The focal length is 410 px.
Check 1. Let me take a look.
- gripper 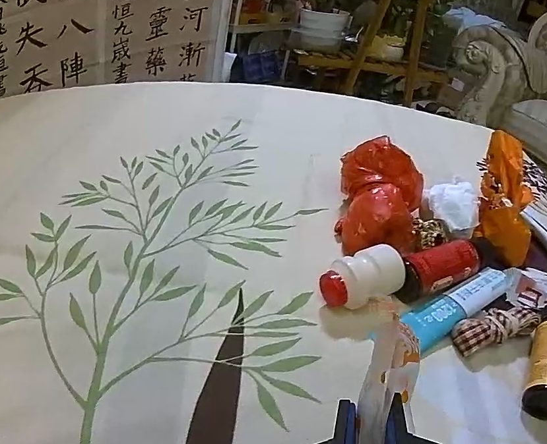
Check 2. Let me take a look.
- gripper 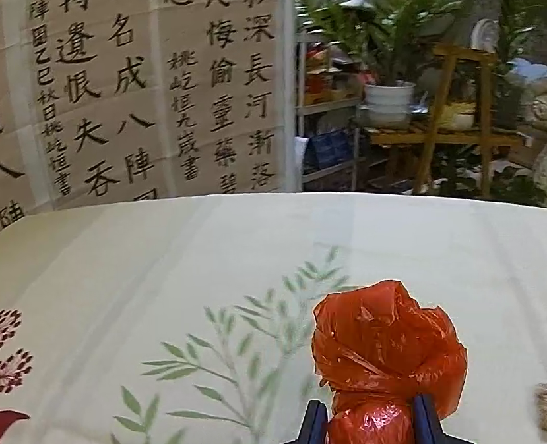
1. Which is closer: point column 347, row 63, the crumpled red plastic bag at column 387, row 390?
The crumpled red plastic bag at column 387, row 390.
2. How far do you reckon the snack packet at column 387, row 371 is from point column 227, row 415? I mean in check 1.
69 mm.
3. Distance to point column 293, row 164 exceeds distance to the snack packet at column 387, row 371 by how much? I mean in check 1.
193 mm.
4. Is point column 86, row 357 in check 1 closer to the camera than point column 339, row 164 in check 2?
Yes.
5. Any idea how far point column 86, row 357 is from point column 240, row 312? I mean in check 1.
76 mm.
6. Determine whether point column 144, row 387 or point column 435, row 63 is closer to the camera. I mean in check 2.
Point column 144, row 387.
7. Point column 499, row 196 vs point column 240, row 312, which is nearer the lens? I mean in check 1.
Point column 240, row 312.
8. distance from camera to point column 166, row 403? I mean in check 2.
197 mm.
